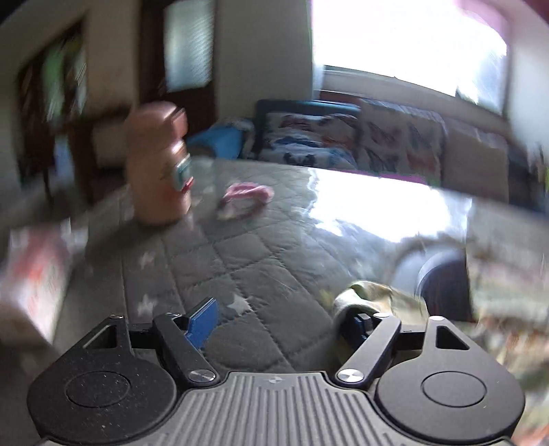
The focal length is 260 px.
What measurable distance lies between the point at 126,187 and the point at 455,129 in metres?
1.845

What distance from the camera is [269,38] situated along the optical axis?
142.0 centimetres

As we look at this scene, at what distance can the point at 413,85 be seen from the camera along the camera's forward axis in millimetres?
1813

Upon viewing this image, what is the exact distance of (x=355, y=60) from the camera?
193.3 cm

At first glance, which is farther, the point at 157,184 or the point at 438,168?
the point at 438,168

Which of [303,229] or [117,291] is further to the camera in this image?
[303,229]

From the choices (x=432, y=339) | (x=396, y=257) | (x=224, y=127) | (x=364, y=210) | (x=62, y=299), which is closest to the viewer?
(x=432, y=339)

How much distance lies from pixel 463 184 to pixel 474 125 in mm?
1130

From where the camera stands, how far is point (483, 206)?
426 millimetres

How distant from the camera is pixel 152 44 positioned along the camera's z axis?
166.4cm

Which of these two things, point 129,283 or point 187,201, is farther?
point 187,201

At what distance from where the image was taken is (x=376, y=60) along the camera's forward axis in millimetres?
1874

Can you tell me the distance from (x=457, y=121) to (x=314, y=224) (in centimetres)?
249.4

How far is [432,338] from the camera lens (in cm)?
7.1

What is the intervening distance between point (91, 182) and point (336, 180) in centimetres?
270.7

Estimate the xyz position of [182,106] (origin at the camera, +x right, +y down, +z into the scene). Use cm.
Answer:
(-88.0, -125.8, 203.0)

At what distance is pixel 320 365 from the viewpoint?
17.2cm

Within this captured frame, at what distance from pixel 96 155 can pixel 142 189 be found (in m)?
2.809

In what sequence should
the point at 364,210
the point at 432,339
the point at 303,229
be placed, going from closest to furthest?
the point at 432,339, the point at 303,229, the point at 364,210

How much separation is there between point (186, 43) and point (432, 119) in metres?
2.214

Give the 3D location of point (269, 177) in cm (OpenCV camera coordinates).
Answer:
(-1.2, -11.5, 45.0)

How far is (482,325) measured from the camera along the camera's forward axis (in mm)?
190

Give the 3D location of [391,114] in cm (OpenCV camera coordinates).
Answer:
(73.7, -81.3, 137.6)
